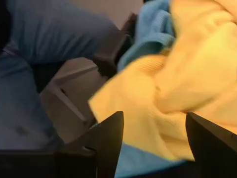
Query: gripper pushed 4cm where it points... still short of the yellow cloth at <199, 94>? Reply YES or NO.
Result: NO
Query: Compute the lateral displacement of the yellow cloth at <199, 94> from the center of the fingertips.
Result: Right by 3.8cm
Query: For alignment with the yellow cloth at <199, 94>, how much vertical motion in the tool frame does the gripper need?
Result: Up by 0.6cm
